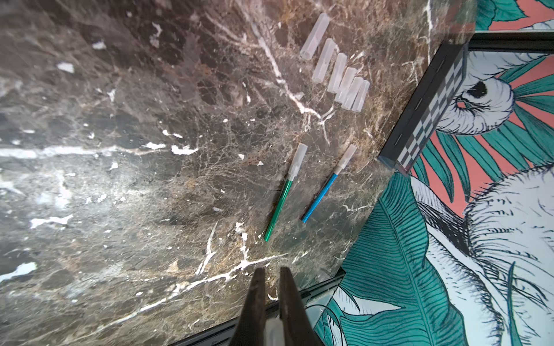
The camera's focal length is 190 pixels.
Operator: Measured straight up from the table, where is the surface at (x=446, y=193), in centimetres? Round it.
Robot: It's 11 cm up.
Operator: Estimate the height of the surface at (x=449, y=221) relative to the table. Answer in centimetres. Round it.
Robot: Its height is 15 cm.
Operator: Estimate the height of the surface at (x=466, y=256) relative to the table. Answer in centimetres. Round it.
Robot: It's 21 cm up.
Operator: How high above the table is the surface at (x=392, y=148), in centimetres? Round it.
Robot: It's 2 cm up.
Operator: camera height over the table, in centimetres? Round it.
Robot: The camera is at 16 cm.
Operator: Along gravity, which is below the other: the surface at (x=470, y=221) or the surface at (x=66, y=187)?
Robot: It's the surface at (x=66, y=187).
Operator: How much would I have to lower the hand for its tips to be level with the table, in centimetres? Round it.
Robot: The tips are 12 cm up.
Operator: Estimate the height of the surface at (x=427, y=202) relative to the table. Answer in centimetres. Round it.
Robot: It's 9 cm up.
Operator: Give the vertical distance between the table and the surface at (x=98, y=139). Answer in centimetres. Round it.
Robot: It's 0 cm up.
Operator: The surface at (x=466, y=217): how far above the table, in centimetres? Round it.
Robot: It's 17 cm up.
